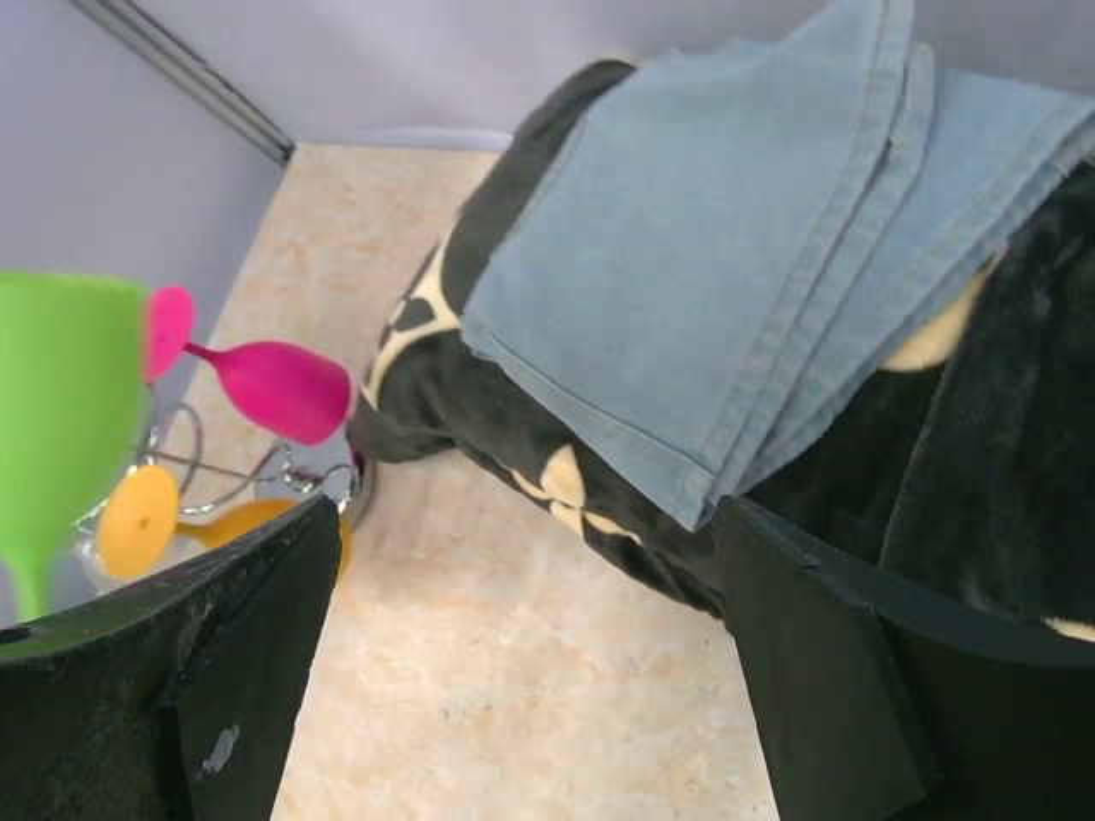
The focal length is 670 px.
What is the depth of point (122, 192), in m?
0.790
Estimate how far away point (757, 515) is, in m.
0.128
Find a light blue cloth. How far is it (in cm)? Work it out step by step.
Location: (758, 212)
Opposite edges: (568, 424), (916, 46)
Size in the image = √((916 - 568)² + (424 - 46)²) = 514 px
Actual size ≈ 24.0 cm
Depth = focal length × actual size / size in the image = 670 × 24.0 / 514 = 31.3 cm
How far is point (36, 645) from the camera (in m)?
0.069
